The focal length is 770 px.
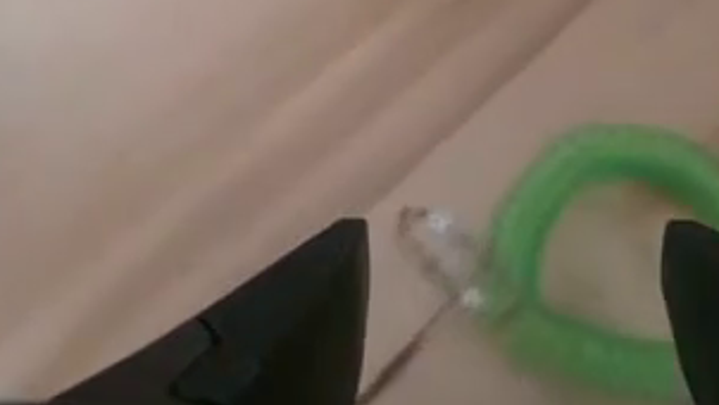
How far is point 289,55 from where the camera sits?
14.5cm

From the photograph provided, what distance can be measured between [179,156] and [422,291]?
1.94 inches

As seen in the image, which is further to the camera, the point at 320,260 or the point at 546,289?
the point at 546,289

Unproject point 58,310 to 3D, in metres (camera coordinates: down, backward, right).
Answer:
(0.017, -0.136, -0.049)

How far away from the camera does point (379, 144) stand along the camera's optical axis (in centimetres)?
14.0

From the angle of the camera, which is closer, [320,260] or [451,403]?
[320,260]

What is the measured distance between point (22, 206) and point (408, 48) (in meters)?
0.073

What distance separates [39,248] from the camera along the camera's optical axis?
138 millimetres

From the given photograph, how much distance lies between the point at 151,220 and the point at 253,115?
0.025 m

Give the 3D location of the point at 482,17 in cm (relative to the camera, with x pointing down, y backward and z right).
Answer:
(-3.6, -14.6, 2.4)

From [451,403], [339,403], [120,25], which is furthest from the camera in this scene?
[120,25]

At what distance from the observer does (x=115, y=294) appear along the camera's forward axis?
136 mm

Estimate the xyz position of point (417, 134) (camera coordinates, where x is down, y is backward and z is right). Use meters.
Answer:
(-0.012, -0.140, 0.011)

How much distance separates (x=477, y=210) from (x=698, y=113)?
47 mm

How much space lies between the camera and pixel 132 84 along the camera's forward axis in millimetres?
146

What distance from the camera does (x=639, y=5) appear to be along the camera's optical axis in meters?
0.145

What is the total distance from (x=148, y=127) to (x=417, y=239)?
5.2 cm

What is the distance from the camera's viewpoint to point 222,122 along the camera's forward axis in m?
0.143

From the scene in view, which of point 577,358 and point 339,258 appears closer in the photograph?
point 339,258

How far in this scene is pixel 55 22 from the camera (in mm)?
149

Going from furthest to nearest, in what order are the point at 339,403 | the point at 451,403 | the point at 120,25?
the point at 120,25 → the point at 451,403 → the point at 339,403

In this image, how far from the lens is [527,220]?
0.443ft

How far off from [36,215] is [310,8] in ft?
0.199
